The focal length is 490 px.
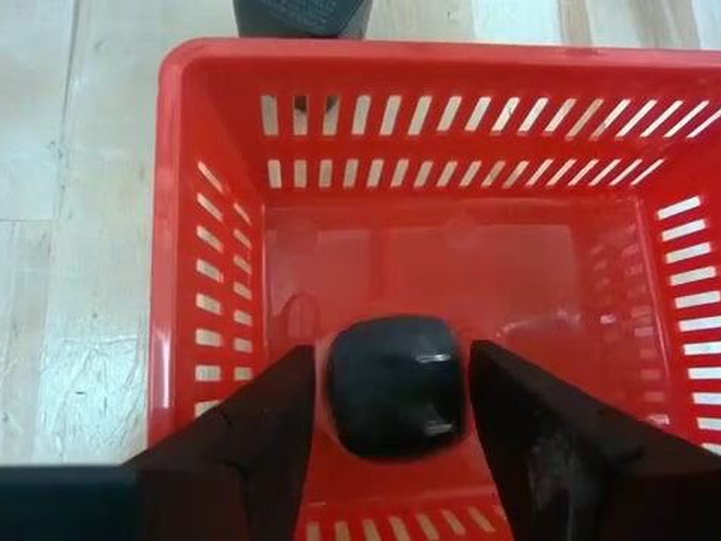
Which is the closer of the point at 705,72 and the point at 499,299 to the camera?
the point at 705,72

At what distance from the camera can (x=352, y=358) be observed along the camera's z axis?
3.99 inches

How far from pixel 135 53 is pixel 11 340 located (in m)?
0.10

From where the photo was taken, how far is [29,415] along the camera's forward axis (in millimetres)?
128

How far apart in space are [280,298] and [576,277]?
92 millimetres

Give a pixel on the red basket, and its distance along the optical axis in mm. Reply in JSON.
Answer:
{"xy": [230, 226], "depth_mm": 115}

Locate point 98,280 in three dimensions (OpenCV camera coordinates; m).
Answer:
(-0.075, 0.003, 0.138)

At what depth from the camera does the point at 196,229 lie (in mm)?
95

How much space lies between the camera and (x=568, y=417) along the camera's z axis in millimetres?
70

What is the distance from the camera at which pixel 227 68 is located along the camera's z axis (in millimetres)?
96

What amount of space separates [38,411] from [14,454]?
12 mm

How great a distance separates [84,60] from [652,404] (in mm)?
206

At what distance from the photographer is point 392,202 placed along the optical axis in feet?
0.49

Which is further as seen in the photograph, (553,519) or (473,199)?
(473,199)

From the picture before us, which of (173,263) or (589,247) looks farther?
(589,247)

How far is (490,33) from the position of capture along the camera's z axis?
0.564ft

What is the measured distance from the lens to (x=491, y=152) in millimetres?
132

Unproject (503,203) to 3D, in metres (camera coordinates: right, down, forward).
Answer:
(0.046, -0.021, 0.156)
